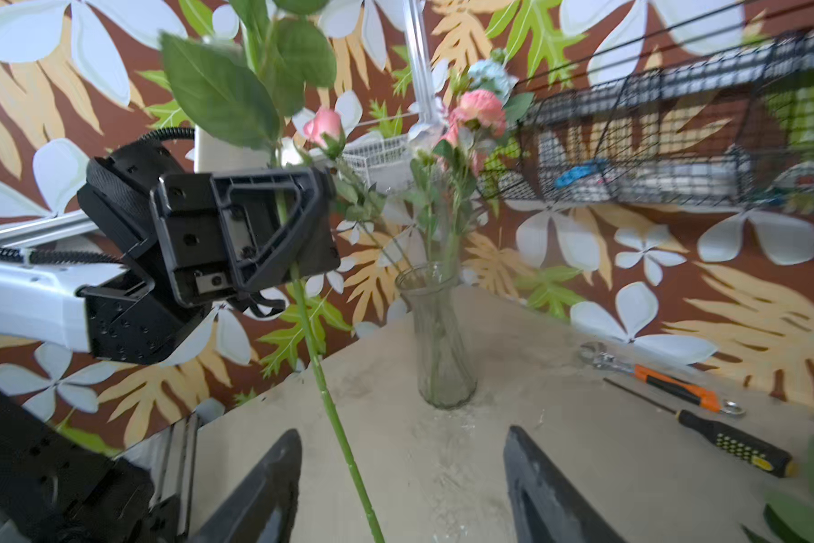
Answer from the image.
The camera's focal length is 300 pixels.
(1) Sideways bump of the stem seen at (295, 279) with the gripper: leading edge is left or right, camera view?
Solution: left
(2) When the stem seen at (295, 279) and the vase seen at (424, 283) are slid together sideways, which edge of the vase seen at (424, 283) makes contact, left or right?
Solution: left
(3) Are both of these false from the camera's view: 'the pink flower seen at (325, 125) is left of the gripper' and 'the gripper is right of the pink flower seen at (325, 125)'?
Solution: no
(4) Shifting the gripper to the camera's left: is that moving closer to the pink flower seen at (325, 125)?
Solution: yes
